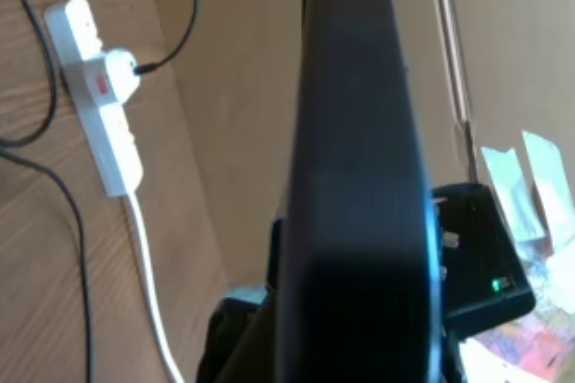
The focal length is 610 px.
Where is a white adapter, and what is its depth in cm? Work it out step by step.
Location: (99, 71)
Edges: (74, 105), (139, 82)
Apparent span = sqrt((139 - 74)**2 + (105 - 82)**2) = 69 px
Real span ~ 6.7 cm
Distance = focal length * real span / apparent span = 610 * 6.7 / 69 = 59.2 cm
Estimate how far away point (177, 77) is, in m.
0.97
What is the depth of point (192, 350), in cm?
79.0
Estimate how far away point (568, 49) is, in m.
0.93
